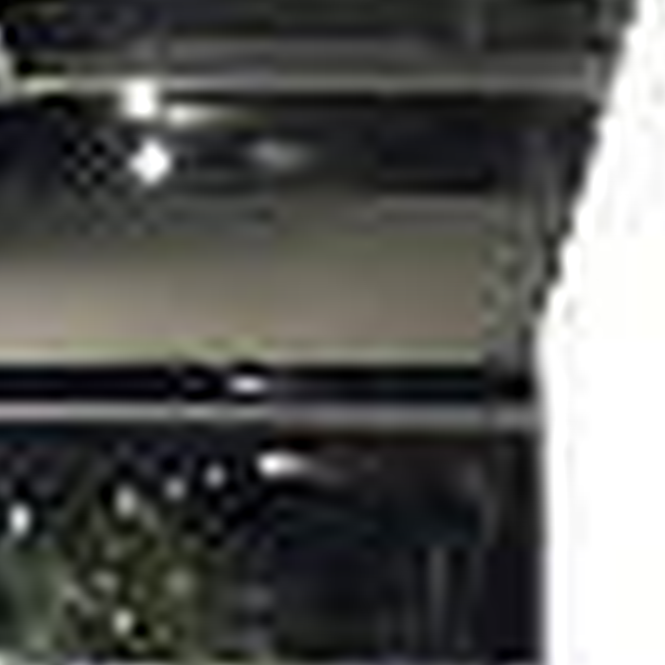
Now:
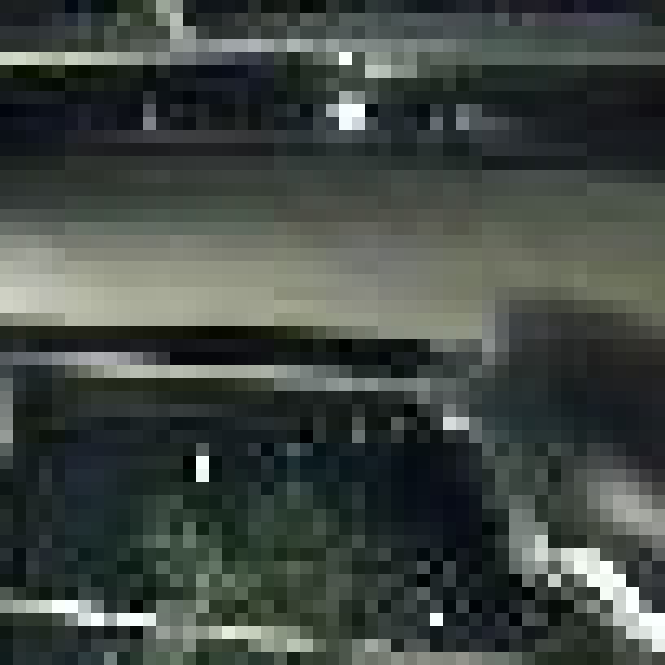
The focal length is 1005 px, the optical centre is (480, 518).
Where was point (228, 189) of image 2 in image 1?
[35, 232]
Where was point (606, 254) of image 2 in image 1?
[397, 270]
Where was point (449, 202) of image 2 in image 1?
[245, 232]
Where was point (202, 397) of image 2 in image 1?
[25, 438]
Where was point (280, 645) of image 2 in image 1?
out of view
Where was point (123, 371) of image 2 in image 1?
out of view
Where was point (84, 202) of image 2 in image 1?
out of view
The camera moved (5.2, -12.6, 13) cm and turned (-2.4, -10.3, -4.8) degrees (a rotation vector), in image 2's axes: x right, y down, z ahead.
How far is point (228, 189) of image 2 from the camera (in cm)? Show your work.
Match in image 1: (35, 232)
Lens distortion: too large to triangulate
Estimated depth ~ 290.5 cm
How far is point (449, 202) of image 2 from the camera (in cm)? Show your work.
Match in image 1: (245, 232)
Lens distortion: too large to triangulate
Estimated depth ~ 284.8 cm
